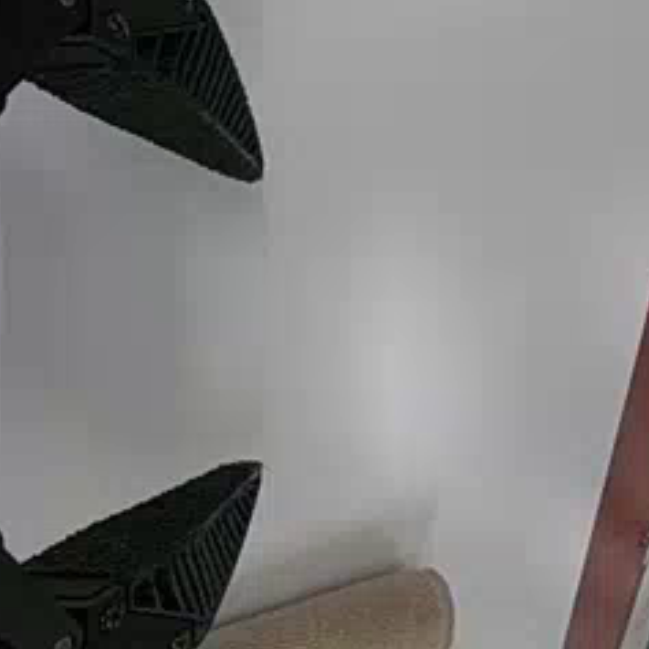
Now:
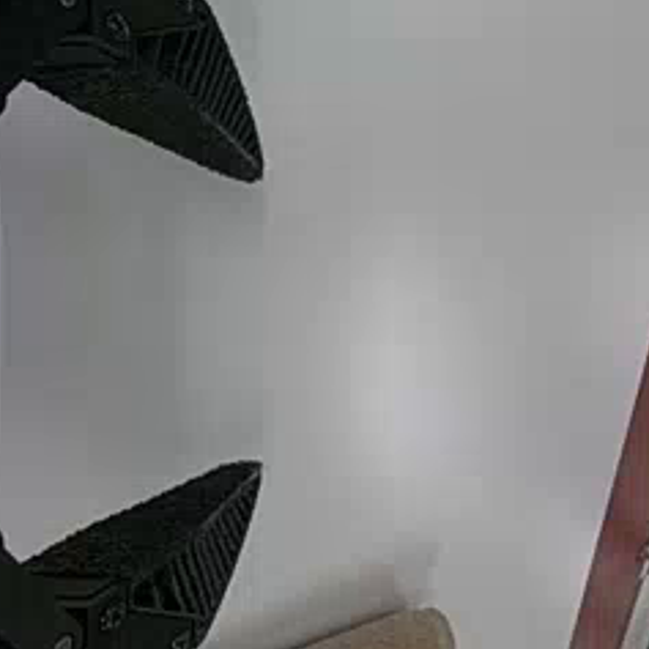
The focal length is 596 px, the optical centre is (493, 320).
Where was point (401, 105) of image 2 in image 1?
[382, 48]
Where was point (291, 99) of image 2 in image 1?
[265, 36]
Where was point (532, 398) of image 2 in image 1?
[526, 364]
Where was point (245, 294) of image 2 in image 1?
[222, 241]
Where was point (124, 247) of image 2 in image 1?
[93, 186]
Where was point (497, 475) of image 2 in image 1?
[491, 442]
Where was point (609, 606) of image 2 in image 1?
[613, 591]
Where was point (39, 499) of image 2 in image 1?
[12, 449]
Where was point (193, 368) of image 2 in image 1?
[170, 317]
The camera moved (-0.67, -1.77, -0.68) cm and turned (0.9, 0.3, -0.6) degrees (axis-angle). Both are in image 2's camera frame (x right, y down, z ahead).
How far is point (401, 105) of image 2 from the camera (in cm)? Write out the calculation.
In image 1: (382, 48)
Lens distortion: small
Without the rotation = (382, 48) rotated by (-0.9, -0.3, 0.6) degrees = (382, 58)
Disparity in y = 58 - 105 = -47 px
Pixels from centre = 58 - 320 = -262 px
Depth = (focal length × move down - pixels from centre × move ahead) / disparity = (596 × (-1.77) - (-262) × (-0.68)) / (-47) = (-1054.92 - 178.16) / (-47) = -1233.08 / (-47) = 26.2 cm
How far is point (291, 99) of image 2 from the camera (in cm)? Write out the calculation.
In image 1: (265, 36)
Lens distortion: small
Without the rotation = (265, 36) rotated by (-0.9, -0.3, 0.6) degrees = (266, 44)
Disparity in y = 44 - 99 = -55 px
Pixels from centre = 44 - 320 = -276 px
Depth = (focal length × move down - pixels from centre × move ahead) / disparity = (596 × (-1.77) - (-276) × (-0.68)) / (-55) = (-1054.92 - 187.68) / (-55) = -1242.6 / (-55) = 22.6 cm
